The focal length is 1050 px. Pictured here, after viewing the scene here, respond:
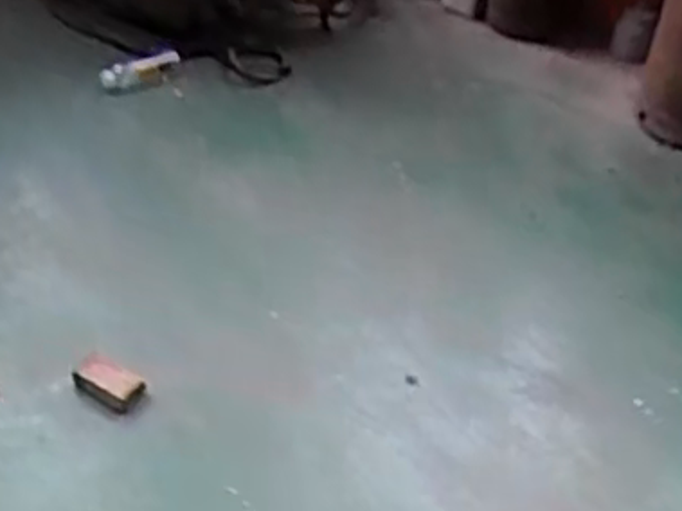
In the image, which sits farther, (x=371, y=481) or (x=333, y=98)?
(x=333, y=98)

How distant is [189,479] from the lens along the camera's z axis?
1.64 metres

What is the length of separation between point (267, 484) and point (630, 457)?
603 mm

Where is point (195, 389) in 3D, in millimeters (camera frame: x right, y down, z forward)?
(-250, 230, 1791)

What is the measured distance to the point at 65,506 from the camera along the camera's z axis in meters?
1.57

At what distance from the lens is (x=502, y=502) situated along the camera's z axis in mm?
1657

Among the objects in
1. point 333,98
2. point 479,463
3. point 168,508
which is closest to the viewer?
point 168,508

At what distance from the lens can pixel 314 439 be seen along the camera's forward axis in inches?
68.31

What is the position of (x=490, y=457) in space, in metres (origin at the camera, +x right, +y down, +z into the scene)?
(0.248, 0.337, 1.756)

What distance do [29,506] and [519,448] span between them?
798 mm

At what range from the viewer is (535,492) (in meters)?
1.70

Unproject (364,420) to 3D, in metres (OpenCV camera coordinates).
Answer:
(0.039, 0.280, 1.782)

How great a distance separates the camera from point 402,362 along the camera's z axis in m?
1.88

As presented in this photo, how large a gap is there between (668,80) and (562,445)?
96.0 cm

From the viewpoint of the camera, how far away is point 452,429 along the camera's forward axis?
5.879 feet

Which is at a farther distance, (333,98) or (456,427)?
(333,98)

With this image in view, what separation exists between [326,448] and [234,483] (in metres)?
0.17

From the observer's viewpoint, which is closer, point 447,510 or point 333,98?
point 447,510

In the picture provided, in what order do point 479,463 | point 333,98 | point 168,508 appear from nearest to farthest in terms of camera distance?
point 168,508, point 479,463, point 333,98

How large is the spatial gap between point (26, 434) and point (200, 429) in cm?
28.4

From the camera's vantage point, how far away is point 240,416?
5.733ft

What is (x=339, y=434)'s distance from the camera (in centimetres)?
175.2

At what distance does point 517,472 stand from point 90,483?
2.257 feet
